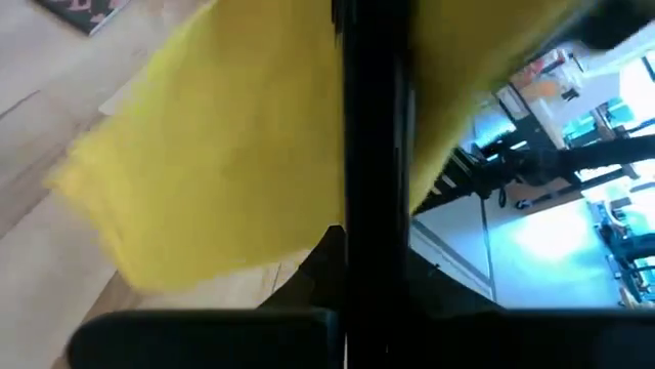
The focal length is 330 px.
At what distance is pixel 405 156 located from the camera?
0.07 metres

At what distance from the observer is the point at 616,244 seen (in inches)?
113.96

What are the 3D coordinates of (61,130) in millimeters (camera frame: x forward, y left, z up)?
(274, 224, 48)

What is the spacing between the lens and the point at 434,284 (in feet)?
0.22

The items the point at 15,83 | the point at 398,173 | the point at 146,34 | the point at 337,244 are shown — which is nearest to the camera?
the point at 398,173

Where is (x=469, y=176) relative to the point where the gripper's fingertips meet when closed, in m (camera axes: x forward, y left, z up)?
(0.673, -0.319, 0.047)

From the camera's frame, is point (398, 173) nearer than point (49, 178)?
Yes

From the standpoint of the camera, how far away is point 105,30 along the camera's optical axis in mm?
337

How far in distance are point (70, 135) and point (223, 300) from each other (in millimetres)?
194

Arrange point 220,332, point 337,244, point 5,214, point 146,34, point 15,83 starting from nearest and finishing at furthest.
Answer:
1. point 220,332
2. point 337,244
3. point 5,214
4. point 15,83
5. point 146,34

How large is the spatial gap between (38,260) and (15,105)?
0.13m

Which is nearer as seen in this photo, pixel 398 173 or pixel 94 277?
pixel 398 173

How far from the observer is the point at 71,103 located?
287 mm

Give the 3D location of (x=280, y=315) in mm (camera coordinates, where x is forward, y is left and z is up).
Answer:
(37, 5, -14)

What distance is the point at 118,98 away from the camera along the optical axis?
0.32 meters

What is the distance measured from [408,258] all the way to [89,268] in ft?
0.86

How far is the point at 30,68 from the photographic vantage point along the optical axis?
27.7 centimetres

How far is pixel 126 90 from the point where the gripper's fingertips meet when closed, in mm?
327

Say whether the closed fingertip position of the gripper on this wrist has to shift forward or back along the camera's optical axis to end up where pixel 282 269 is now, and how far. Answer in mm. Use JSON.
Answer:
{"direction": "forward", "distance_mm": 255}

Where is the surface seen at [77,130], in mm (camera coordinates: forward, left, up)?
(282, 217, 50)

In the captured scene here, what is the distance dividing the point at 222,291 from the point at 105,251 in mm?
104

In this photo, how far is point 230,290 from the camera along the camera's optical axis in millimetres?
318

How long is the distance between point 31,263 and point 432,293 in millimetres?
279

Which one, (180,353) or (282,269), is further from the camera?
(282,269)

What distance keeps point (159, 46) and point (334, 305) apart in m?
0.42

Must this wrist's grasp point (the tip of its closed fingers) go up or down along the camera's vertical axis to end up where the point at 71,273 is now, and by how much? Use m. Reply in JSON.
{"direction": "down", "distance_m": 0.042}

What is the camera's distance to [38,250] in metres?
0.23
